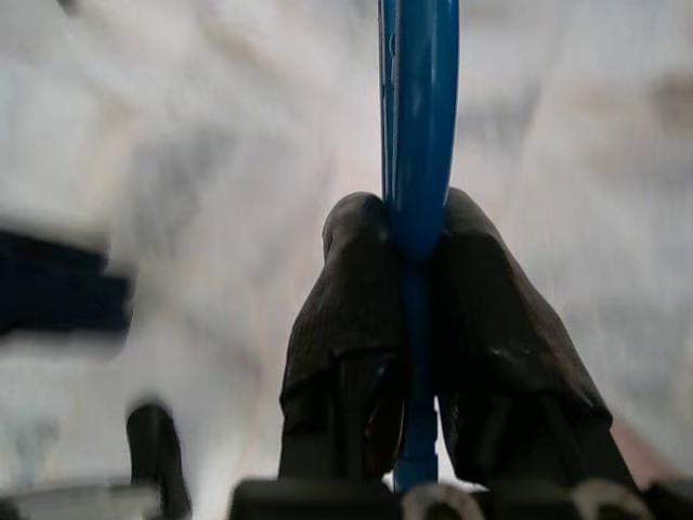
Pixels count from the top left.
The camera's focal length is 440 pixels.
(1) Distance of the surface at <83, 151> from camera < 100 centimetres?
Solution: Yes.
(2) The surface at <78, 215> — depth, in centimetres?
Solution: Close to 77 centimetres.
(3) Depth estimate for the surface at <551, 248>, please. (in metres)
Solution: 0.70 metres from the camera.
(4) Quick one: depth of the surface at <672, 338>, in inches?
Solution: I'd estimate 26 inches.
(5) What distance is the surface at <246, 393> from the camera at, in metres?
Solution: Around 0.65 metres.
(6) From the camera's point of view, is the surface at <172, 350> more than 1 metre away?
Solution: No.
